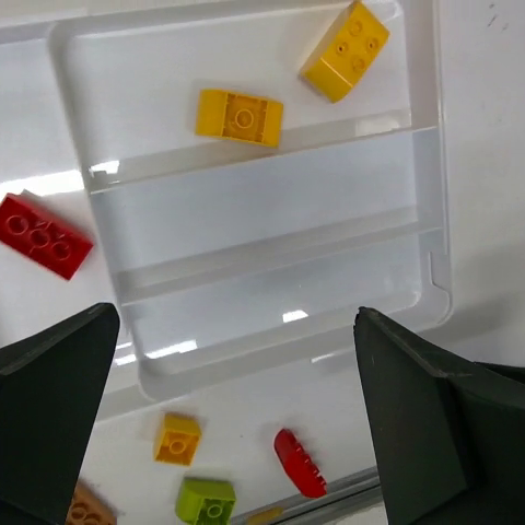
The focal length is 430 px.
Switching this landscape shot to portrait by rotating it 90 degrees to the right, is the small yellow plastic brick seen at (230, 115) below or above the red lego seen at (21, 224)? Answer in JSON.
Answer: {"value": "below"}
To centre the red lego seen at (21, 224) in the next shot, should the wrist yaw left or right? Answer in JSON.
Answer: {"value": "left"}
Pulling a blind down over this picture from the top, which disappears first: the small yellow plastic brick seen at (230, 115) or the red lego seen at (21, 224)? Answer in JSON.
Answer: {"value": "the small yellow plastic brick"}
